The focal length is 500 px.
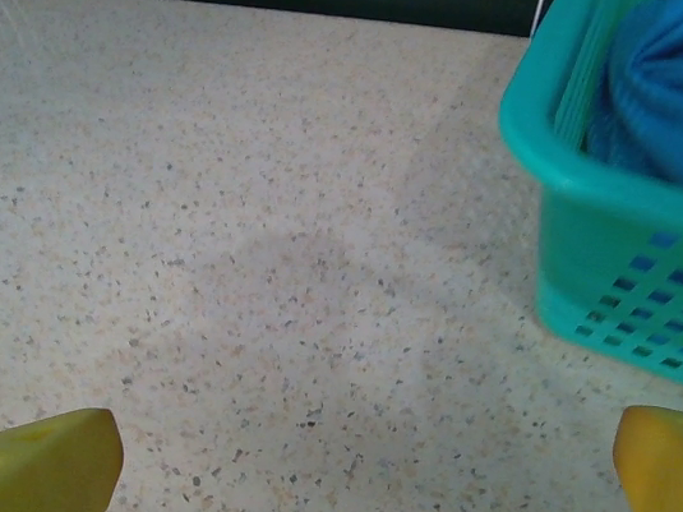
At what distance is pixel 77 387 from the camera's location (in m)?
0.195

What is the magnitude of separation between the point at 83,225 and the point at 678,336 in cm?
26.3

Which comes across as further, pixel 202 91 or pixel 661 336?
pixel 202 91

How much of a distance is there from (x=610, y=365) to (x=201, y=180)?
0.220 metres

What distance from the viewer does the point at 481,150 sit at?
29.5 cm

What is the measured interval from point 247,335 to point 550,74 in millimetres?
149

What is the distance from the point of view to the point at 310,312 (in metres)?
0.218

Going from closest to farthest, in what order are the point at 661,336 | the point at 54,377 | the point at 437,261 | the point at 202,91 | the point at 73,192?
the point at 661,336, the point at 54,377, the point at 437,261, the point at 73,192, the point at 202,91

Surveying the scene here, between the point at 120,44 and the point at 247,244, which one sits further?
the point at 120,44

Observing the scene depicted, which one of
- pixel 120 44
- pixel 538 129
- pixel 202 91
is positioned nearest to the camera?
pixel 538 129

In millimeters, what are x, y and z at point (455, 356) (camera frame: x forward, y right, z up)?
(203, 47, -41)

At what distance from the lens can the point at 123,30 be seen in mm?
400

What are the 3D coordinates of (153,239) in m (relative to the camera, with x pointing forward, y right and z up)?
(0.247, -0.092, 0.008)

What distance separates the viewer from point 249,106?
32.6 cm

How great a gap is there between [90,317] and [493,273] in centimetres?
18.0

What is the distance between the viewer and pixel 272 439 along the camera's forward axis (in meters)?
0.181

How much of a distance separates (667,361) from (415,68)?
26.0cm

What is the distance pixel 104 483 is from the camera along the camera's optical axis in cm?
9.1

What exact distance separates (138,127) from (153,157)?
3.5cm

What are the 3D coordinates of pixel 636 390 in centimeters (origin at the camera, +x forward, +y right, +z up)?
(19.2, 11.6, -5.3)

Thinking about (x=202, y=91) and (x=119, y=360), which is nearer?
(x=119, y=360)

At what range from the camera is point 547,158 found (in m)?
0.120

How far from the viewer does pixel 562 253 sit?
0.525ft
